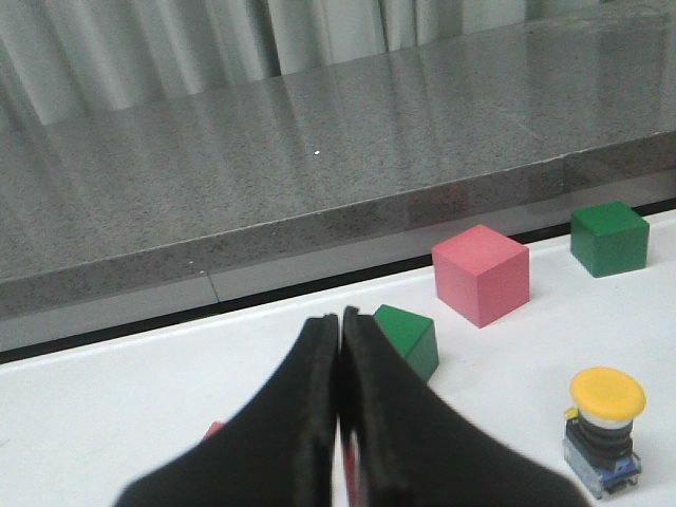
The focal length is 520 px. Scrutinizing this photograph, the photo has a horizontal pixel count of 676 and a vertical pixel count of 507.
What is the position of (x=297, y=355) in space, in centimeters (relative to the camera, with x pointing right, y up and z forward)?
(-0.7, -2.2, 9.3)

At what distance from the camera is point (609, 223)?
47.1cm

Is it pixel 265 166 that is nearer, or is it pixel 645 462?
pixel 645 462

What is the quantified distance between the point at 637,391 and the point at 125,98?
0.97m

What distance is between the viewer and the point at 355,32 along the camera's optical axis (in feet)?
3.13

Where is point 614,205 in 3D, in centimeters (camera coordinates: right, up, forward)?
(25.9, 2.5, 49.3)

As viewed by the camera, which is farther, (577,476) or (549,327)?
(549,327)

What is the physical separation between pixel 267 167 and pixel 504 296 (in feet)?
1.00

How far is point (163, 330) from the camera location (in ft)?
1.76

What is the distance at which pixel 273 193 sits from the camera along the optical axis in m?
0.55

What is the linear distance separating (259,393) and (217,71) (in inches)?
40.40

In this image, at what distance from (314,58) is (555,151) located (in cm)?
60.6

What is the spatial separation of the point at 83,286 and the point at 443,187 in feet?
1.17

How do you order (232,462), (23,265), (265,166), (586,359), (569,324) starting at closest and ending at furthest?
(232,462) < (586,359) < (569,324) < (23,265) < (265,166)

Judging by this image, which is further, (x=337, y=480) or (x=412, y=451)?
(x=337, y=480)

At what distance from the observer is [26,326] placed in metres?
0.53

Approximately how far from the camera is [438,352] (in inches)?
17.36

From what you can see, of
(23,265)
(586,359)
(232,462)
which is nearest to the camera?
(232,462)

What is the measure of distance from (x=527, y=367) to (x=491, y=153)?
0.720 ft

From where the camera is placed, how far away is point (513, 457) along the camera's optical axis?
0.06 metres

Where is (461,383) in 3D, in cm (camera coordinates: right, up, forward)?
(9.6, -11.9, 41.0)

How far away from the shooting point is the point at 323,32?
95.9cm

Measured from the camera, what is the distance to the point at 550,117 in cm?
57.9
